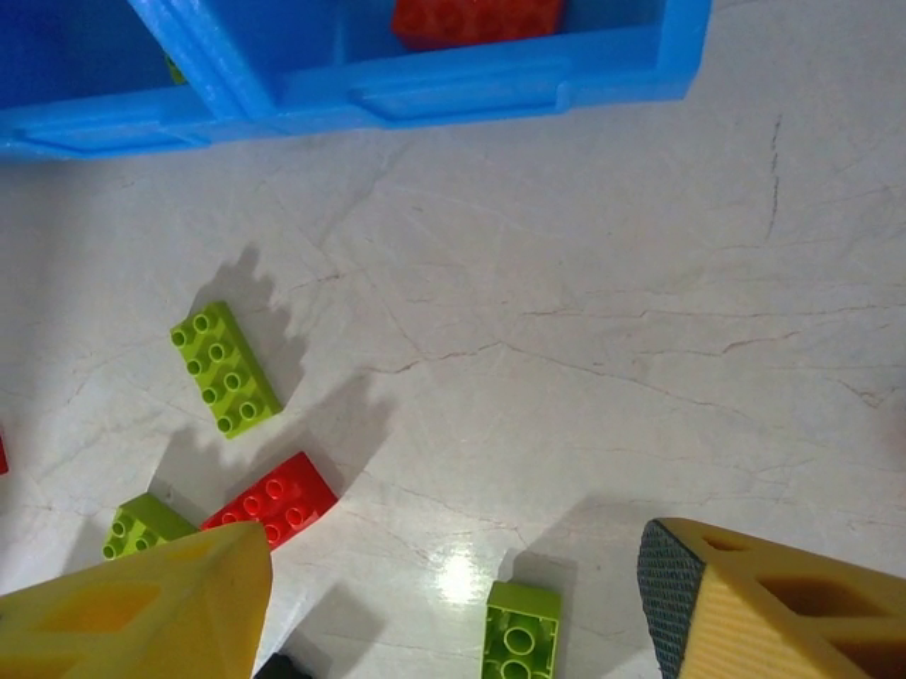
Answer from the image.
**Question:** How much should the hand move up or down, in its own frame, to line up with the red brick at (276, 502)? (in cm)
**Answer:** down: 11.3

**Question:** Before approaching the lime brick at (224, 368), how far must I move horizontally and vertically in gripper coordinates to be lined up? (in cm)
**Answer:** left: 11.1, then down: 6.0

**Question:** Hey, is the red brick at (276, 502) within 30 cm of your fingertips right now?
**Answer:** yes

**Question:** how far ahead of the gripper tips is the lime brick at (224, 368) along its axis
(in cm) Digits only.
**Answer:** 17.0

